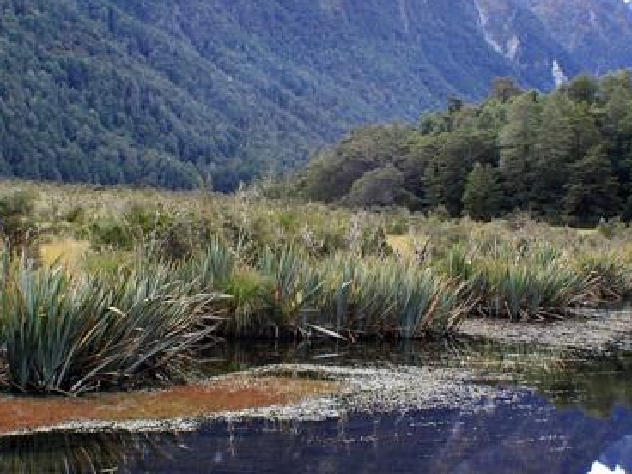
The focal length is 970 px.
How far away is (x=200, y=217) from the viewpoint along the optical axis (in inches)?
640

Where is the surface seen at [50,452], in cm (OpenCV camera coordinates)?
(-201, 164, 738)

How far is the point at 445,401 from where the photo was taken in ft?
34.4

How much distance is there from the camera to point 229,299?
46.2 feet

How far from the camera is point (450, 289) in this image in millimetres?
16855

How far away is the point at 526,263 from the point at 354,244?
14.5 ft

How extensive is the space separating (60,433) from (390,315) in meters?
8.36

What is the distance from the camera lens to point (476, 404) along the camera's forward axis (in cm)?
1045

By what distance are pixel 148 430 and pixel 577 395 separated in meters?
5.54

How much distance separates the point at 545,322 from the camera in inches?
784

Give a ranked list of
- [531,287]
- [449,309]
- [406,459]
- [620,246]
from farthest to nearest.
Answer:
[620,246] → [531,287] → [449,309] → [406,459]

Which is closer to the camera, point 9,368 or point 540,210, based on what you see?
point 9,368

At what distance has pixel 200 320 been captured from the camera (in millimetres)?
13155

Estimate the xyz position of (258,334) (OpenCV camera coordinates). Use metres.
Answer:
(-0.87, 1.48, 14.78)

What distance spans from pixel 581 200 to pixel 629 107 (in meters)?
11.4

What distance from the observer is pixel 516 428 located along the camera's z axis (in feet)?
31.2

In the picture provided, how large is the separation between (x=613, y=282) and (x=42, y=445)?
2282 centimetres

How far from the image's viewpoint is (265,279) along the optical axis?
1435cm

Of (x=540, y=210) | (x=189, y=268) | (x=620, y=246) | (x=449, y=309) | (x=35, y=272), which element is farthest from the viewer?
(x=540, y=210)

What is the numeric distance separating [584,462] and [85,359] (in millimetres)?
4938

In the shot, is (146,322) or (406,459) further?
(146,322)

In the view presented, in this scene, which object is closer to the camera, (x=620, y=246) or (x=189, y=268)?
(x=189, y=268)

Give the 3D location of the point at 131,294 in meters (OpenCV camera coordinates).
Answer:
(-1.95, 0.61, 10.25)
